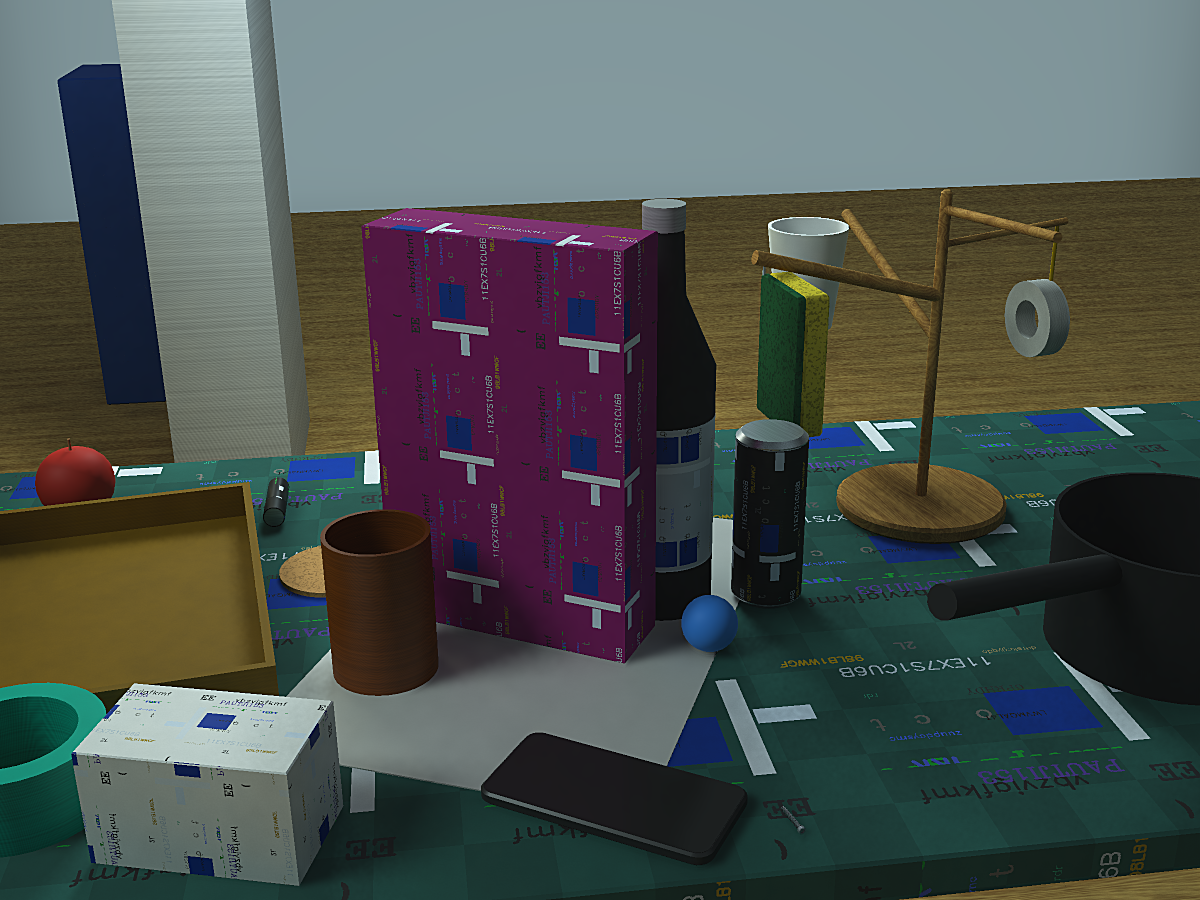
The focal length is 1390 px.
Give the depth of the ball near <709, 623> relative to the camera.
around 95.7 centimeters
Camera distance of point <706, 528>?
around 101.2 centimeters
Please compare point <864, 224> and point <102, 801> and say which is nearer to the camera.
point <102, 801>
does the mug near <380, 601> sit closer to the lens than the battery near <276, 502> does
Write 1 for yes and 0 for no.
1
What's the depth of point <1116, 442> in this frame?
around 133.6 centimeters
